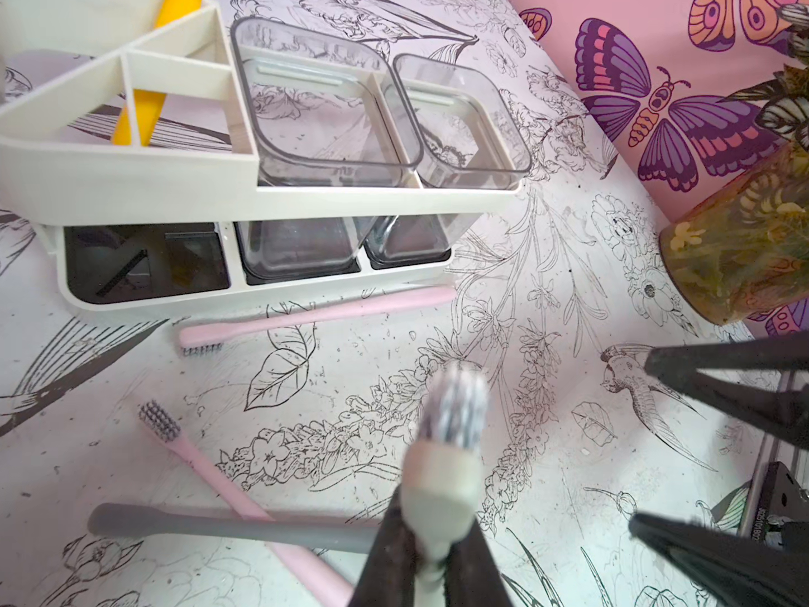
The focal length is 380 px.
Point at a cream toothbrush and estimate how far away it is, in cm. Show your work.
Pixel: (441, 491)
Edges: (399, 490), (481, 500)
Apparent span = √((481 − 399)² + (500 − 490)²) = 83 px
Real span ≈ 1.6 cm
Distance = focal length × real span / apparent span = 380 × 1.6 / 83 = 7.3 cm
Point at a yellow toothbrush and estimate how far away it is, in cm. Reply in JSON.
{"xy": [173, 7], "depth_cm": 14.3}
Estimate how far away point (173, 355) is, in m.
0.193
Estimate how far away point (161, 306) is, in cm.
18.9
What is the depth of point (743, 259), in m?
0.429
